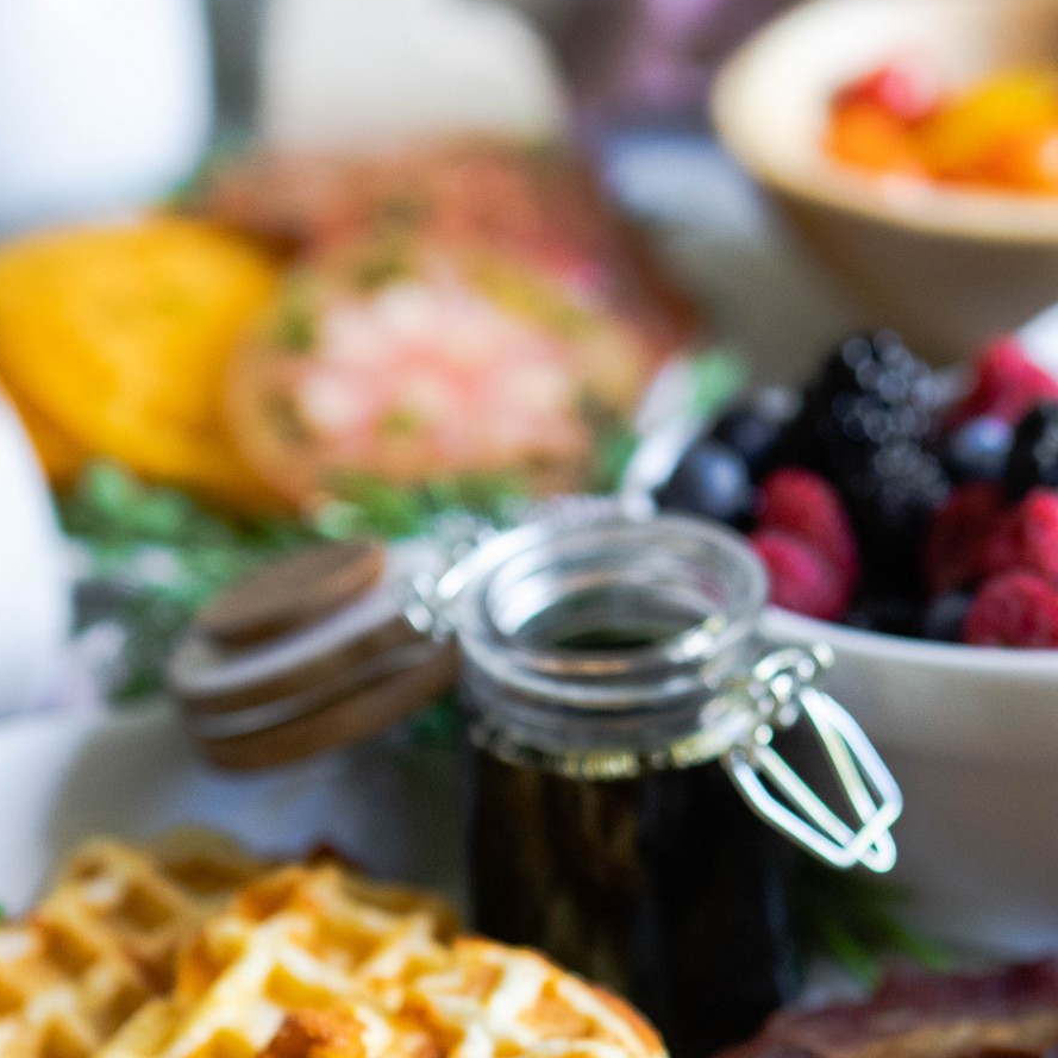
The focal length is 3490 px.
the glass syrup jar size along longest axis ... 8cm
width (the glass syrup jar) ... 6cm
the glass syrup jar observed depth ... 50cm
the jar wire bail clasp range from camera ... 51cm
